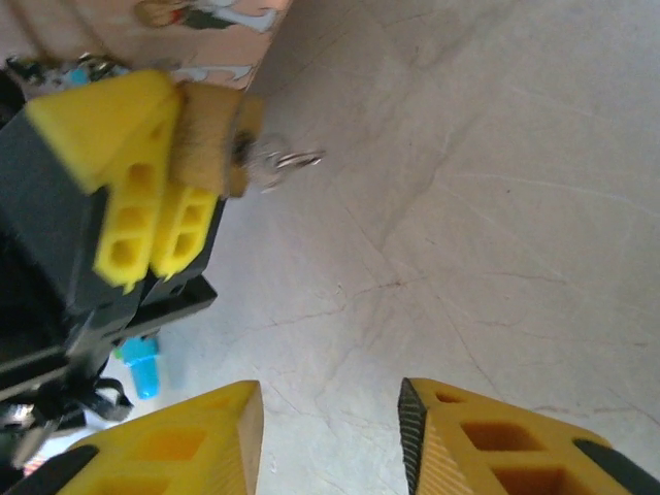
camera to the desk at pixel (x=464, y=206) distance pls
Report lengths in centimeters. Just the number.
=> 14.0
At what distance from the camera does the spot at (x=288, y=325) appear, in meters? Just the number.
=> 0.226
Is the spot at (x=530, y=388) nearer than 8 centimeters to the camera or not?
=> no
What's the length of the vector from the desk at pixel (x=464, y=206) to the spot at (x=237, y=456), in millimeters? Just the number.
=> 106
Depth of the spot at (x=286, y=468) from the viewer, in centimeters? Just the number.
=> 23.8
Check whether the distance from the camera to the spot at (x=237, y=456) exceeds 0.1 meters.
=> no
